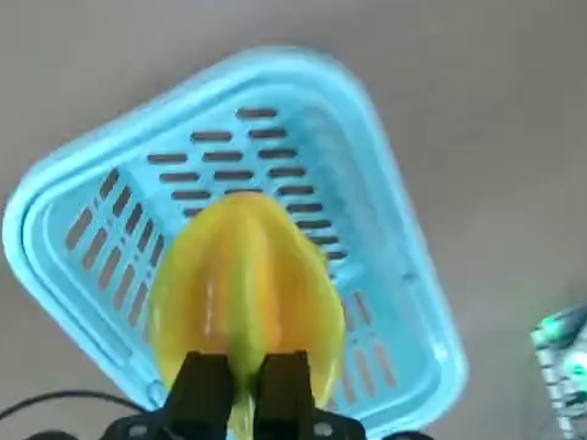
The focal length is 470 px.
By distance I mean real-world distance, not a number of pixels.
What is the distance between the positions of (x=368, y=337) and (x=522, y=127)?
257 mm

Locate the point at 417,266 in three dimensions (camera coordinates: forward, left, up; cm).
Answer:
(30.8, -8.1, -3.0)

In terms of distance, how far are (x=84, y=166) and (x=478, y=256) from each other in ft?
1.449

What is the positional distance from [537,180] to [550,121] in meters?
0.063

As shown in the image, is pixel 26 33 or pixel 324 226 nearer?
pixel 26 33

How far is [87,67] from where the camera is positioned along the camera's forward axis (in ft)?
1.292

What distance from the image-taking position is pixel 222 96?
0.239 metres

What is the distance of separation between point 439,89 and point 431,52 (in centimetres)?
3.5

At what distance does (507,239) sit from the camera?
53.5 centimetres

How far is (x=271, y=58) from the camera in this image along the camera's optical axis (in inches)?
9.30

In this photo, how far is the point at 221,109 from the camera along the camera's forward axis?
244 mm

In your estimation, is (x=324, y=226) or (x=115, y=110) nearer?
(x=115, y=110)

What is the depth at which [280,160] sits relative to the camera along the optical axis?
0.448 m

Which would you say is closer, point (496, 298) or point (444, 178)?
point (444, 178)

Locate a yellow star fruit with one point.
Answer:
(245, 295)

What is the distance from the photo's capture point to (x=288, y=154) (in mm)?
447

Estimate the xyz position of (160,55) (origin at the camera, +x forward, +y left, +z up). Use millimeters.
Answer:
(397, 113, 141)

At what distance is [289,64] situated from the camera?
236 millimetres
